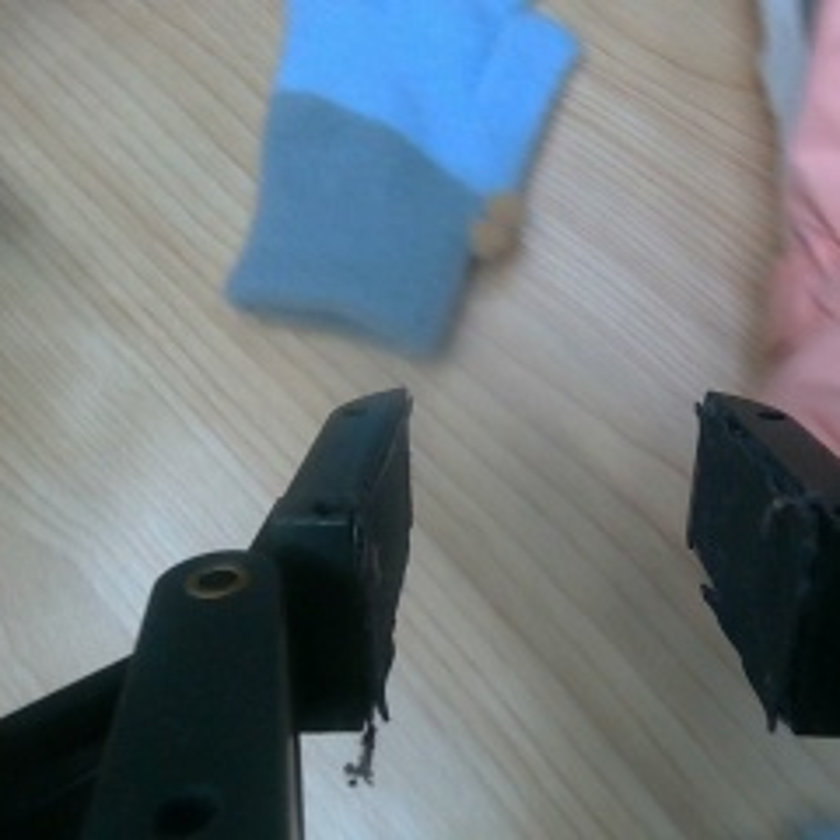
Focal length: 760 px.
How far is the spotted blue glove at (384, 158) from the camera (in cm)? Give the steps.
True size ~ 6.9 cm
Edges: (268, 134), (521, 188)
Size in pixels = sqrt((521 - 268)**2 + (188 - 134)**2) = 259 px
Depth = focal length * true size / size in pixels = 760 * 6.9 / 259 = 20.2 cm
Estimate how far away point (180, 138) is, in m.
0.215
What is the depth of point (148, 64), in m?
0.224
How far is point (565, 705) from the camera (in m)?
0.162
